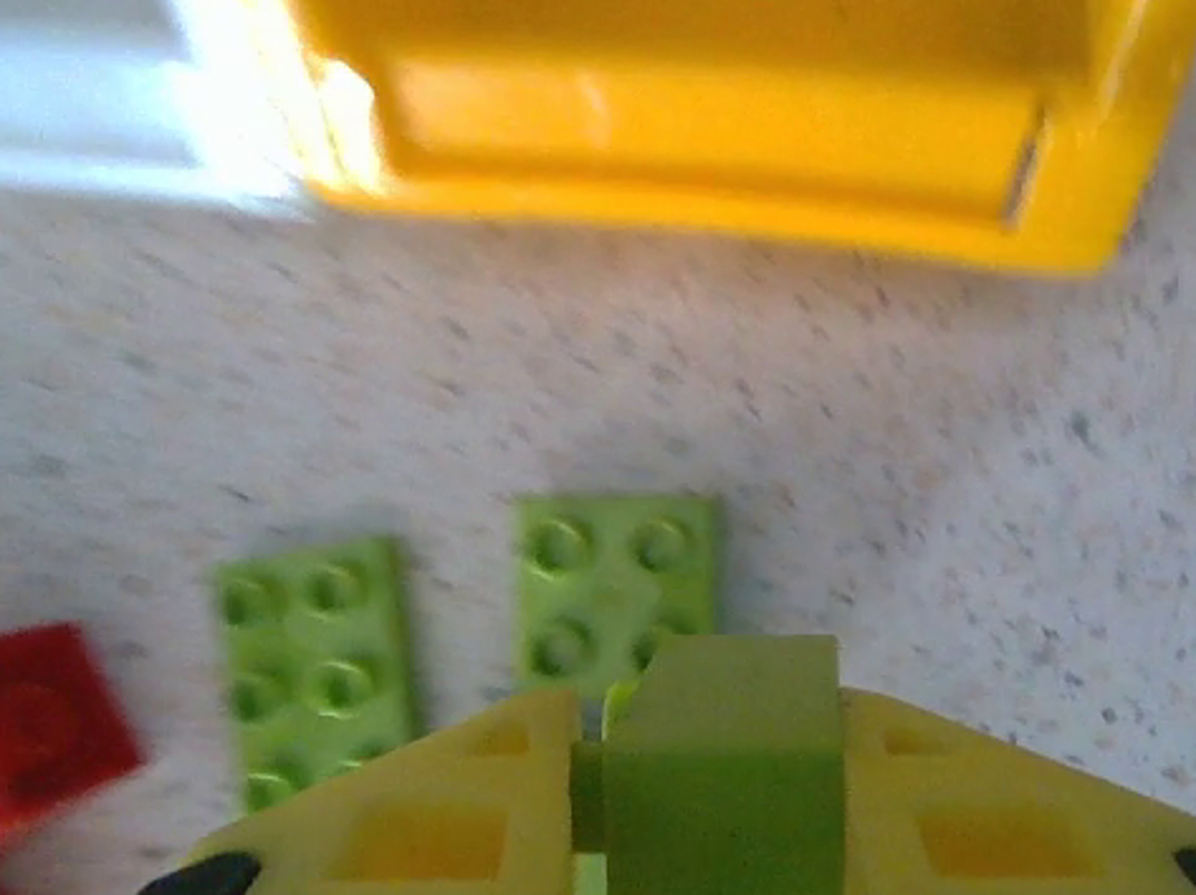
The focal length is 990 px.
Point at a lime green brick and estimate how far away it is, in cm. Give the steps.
Position in the image: (314, 618)
Edge pixels: (230, 683), (409, 663)
Apparent size = √((409 − 230)² + (683 − 663)²) = 180 px
Physical size ≈ 3.0 cm
Depth = focal length × physical size ÷ apparent size = 990 × 3.0 ÷ 180 = 16.5 cm
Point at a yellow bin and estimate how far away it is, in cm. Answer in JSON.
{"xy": [886, 6], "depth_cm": 17.3}
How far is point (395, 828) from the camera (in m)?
0.071
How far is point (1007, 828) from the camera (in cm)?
7.0
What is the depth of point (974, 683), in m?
0.164
